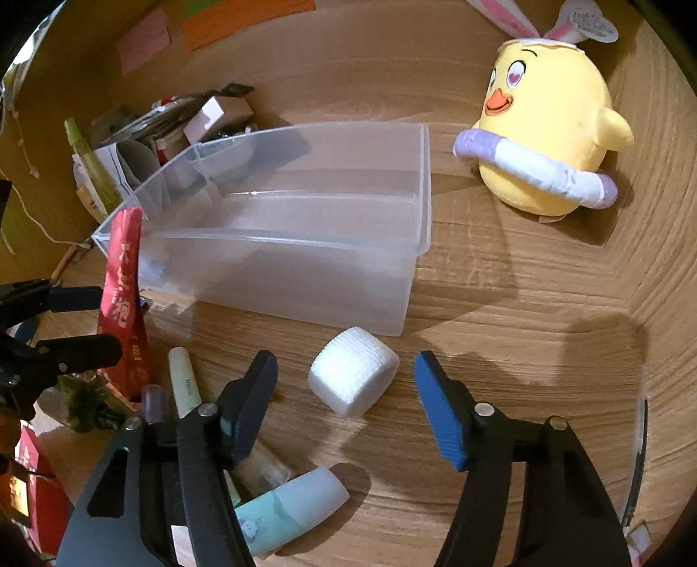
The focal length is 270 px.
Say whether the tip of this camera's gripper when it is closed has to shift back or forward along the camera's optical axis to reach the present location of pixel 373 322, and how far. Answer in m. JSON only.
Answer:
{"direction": "forward", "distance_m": 0.019}

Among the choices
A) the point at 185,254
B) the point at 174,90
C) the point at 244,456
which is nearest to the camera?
the point at 244,456

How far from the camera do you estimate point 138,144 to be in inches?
9.43

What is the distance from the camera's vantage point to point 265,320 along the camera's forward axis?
176 mm

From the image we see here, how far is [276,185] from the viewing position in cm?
27.2

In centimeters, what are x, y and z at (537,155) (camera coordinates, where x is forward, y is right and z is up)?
(13.1, 13.1, 9.1)

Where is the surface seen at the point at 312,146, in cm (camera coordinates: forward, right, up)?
(22.6, -2.9, 13.4)

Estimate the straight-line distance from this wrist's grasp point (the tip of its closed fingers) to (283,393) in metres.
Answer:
0.04

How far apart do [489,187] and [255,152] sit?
9.18 inches

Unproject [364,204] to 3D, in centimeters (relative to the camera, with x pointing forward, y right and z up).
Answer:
(24.4, 2.0, 8.0)

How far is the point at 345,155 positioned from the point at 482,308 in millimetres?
176

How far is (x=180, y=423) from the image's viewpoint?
0.06m

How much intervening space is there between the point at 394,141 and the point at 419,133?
0.077 feet

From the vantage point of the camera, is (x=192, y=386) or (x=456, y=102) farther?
(x=456, y=102)

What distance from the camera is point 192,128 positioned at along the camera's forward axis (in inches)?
10.68

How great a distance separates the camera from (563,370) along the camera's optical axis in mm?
119

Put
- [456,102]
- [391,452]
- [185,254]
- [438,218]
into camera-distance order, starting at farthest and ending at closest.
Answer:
[456,102] > [438,218] > [185,254] > [391,452]

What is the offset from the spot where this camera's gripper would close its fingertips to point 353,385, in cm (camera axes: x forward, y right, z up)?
(-2.3, 0.3, -0.3)

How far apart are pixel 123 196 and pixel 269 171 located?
0.26 m

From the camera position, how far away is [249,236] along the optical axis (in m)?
0.11

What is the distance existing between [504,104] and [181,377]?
0.31 metres

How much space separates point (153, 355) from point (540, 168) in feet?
1.02

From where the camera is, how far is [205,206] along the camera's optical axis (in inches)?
11.08

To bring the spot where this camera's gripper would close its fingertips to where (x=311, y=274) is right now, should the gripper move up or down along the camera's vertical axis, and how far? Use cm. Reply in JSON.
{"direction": "up", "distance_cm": 4.4}

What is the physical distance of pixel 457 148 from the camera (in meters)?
0.20

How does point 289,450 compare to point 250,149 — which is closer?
point 289,450
